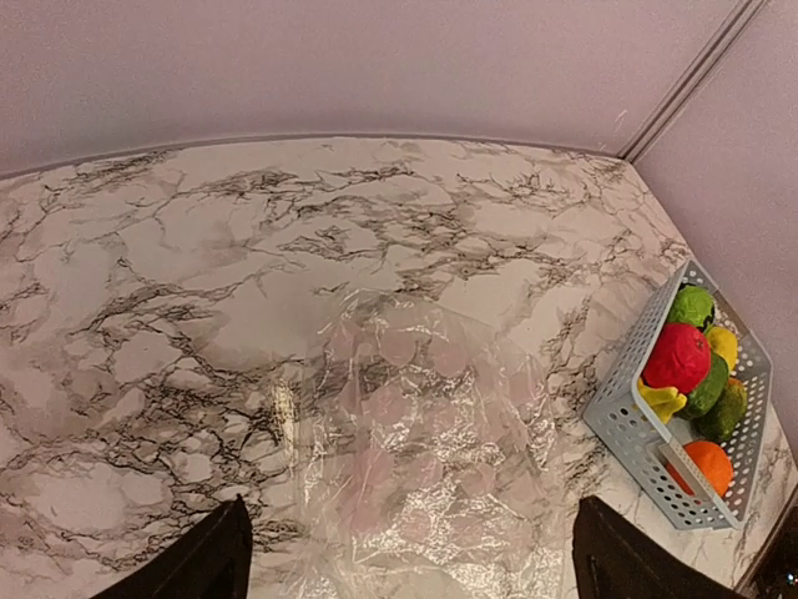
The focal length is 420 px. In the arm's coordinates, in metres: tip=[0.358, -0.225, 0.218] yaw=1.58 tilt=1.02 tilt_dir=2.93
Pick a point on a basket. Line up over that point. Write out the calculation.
Basket: at (619, 414)
Where the gripper would land: (314, 534)
Offset right in the picture ≈ 0.259 m
Offset up in the picture ≈ 0.093 m
Picture right, in the arm's axes = (cos(yaw), sin(yaw)) = (cos(1.58), sin(1.58)) = (-0.009, 1.000)
Picture up, in the arm's axes = (-sin(yaw), cos(yaw)) = (-1.000, -0.009)
Move = offset right · picture right + offset up · picture up = 0.259 · (-0.009, 1.000) + 0.093 · (-1.000, -0.009) = (-0.095, 0.258) m
Goal = tip + move = (0.358, -0.225) + (-0.095, 0.258) = (0.263, 0.033) m
Length of the move = √((-0.095)² + 0.258²) = 0.275 m
Lined up already (within 0.02 m)? 0.275 ≥ 0.02, so no
